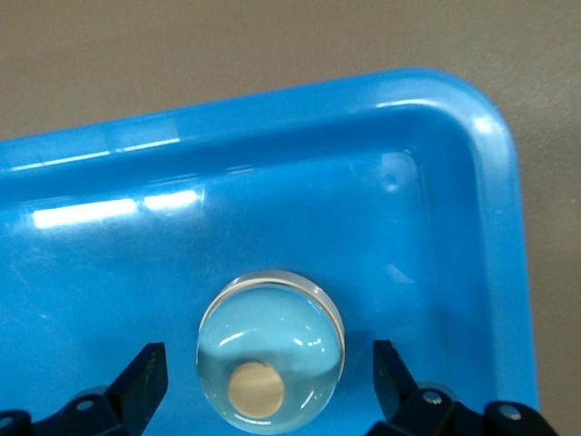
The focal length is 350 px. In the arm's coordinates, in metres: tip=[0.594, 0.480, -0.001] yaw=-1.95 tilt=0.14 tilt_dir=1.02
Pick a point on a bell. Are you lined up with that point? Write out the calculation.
Bell: pixel (270, 352)
Spot straight below the gripper: (269, 347)
Offset right in the picture ≈ 0.008 m
Offset up in the picture ≈ 0.016 m
Picture right, in the arm's axes = (cos(yaw), sin(yaw)) = (cos(-1.95), sin(-1.95)) = (-0.370, -0.929)
Picture up, in the arm's axes = (-sin(yaw), cos(yaw)) = (0.929, -0.370)
Move = offset right × picture right + offset up × picture up = 0.008 × (-0.370, -0.929) + 0.016 × (0.929, -0.370) = (0.012, -0.013) m
New position = tip + move = (0.594, 0.480) + (0.012, -0.013) = (0.606, 0.467) m
Length of the move = √(0.012² + (-0.013)²) = 0.018 m
Lined up (within 0.02 m)? 0.018 < 0.02, so yes
